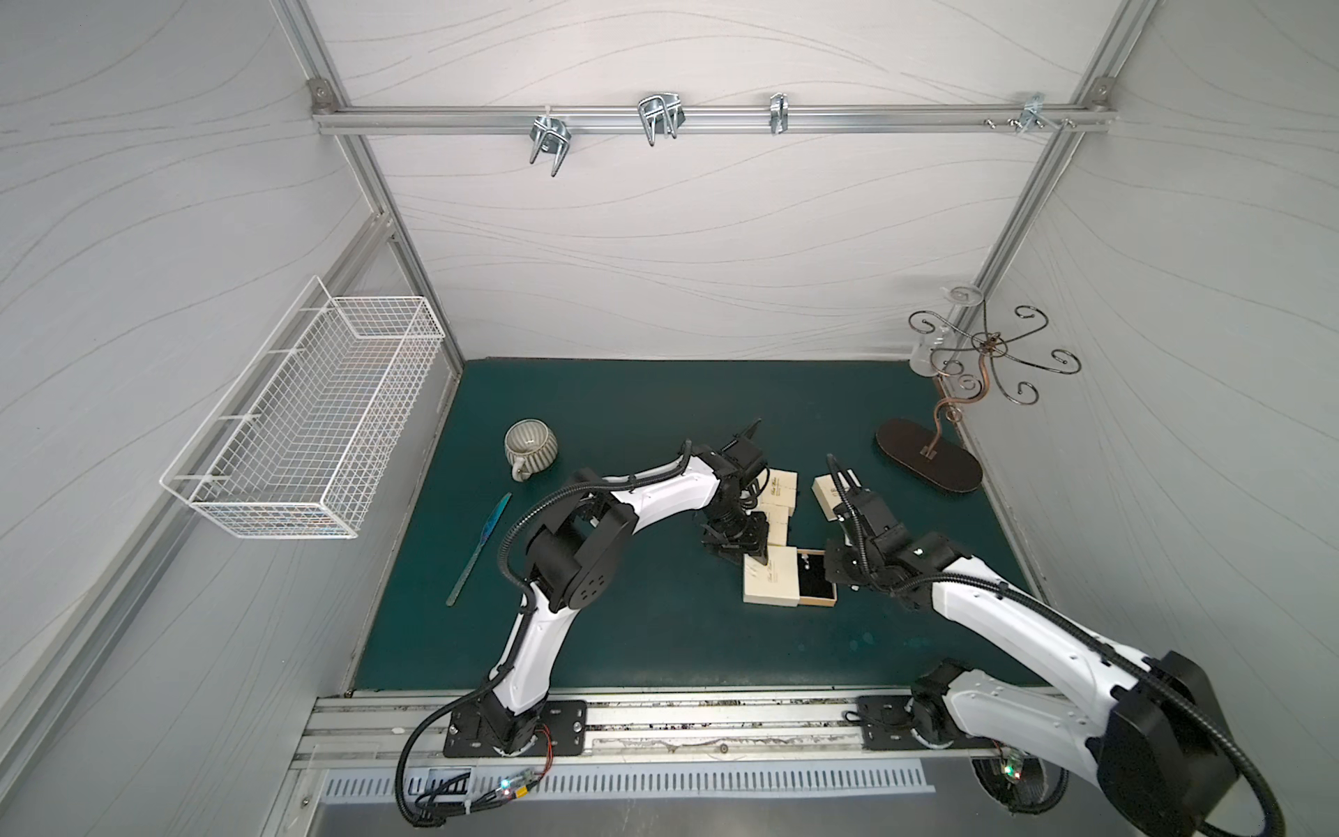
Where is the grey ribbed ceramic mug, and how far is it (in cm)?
(531, 442), 107.4 cm
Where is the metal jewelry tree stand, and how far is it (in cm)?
(971, 349), 82.4 cm
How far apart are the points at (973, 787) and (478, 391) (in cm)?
115.9
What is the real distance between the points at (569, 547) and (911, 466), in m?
0.763
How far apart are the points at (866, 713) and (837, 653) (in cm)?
9.1
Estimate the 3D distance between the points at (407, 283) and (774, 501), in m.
0.861
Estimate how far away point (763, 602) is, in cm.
87.5
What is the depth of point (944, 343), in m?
0.965
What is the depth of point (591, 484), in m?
0.558
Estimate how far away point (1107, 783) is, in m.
0.445
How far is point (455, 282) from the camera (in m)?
1.092
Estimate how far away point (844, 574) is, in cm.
76.1
